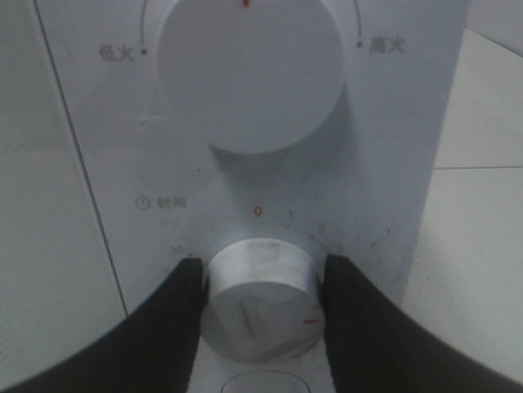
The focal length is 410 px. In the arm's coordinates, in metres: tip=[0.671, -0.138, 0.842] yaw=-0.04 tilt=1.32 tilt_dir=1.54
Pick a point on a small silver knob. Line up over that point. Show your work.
Small silver knob: pixel (260, 304)
Going straight down, the gripper lands at: (261, 286)
Error right in the image ≈ -0.001 m
Error up in the image ≈ -0.009 m
Image right, in the arm's axes = (cos(yaw), sin(yaw)) = (cos(-0.04), sin(-0.04)) = (0.999, -0.040)
Image up, in the arm's axes = (-sin(yaw), cos(yaw)) = (0.040, 0.999)
Move = error right × image right + error up × image up = -0.001 × (0.999, -0.040) + (-0.009) × (0.040, 0.999) = (-0.001, -0.009) m
Target = tip + move = (0.671, -0.138) + (-0.001, -0.009) = (0.670, -0.147) m
Length of the move = √((-0.001)² + (-0.009)²) = 0.009 m
Already lined up (within 0.02 m)? 0.009 < 0.02, so yes
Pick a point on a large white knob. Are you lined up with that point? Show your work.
Large white knob: pixel (249, 74)
Going straight down, the gripper lands at: (261, 286)
Error right in the image ≈ -0.003 m
Error up in the image ≈ -0.003 m
Image right, in the arm's axes = (cos(yaw), sin(yaw)) = (cos(-0.04), sin(-0.04)) = (0.999, -0.040)
Image up, in the arm's axes = (-sin(yaw), cos(yaw)) = (0.040, 0.999)
Move = error right × image right + error up × image up = -0.003 × (0.999, -0.040) + (-0.003) × (0.040, 0.999) = (-0.003, -0.003) m
Target = tip + move = (0.671, -0.138) + (-0.003, -0.003) = (0.668, -0.141) m
Length of the move = √((-0.003)² + (-0.003)²) = 0.004 m
Lined up (within 0.02 m)? 0.004 < 0.02, so yes
